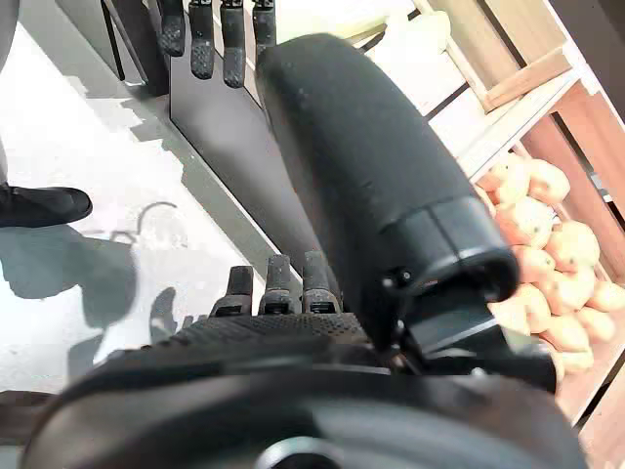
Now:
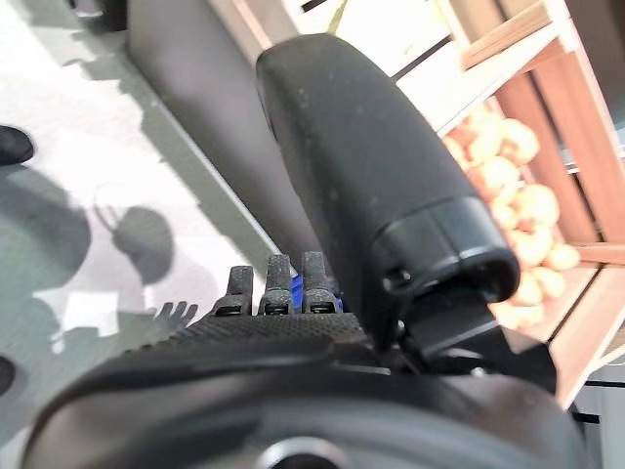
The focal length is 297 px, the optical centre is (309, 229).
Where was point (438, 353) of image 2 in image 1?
on the gripper
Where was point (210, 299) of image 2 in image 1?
hidden
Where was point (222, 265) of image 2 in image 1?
hidden
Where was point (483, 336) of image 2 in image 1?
on the gripper
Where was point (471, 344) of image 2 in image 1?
on the gripper
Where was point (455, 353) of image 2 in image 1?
on the gripper
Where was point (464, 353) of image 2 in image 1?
on the gripper
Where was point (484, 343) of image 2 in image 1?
on the gripper
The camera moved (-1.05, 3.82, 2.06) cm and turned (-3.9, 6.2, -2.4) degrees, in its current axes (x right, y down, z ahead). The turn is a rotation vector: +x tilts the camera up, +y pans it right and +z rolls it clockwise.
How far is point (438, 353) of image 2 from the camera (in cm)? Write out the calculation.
Same point in image 1: it moves with the camera, so can't triangulate
Depth ≈ 5.6 cm
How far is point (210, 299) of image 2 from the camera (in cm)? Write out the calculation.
Same point in image 1: hidden, so can't triangulate
Depth ≈ 61.9 cm
